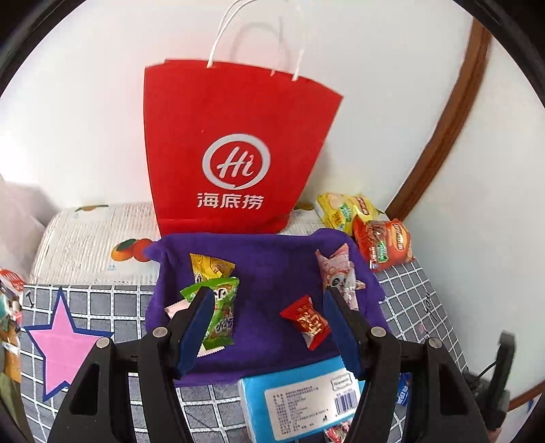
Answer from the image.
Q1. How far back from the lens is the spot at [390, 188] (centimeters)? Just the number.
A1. 57.7

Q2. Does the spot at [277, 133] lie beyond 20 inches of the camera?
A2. Nope

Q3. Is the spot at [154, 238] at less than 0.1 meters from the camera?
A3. Nope

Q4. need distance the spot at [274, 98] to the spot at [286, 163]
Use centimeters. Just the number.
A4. 9.2

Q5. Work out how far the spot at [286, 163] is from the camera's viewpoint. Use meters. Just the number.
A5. 0.264

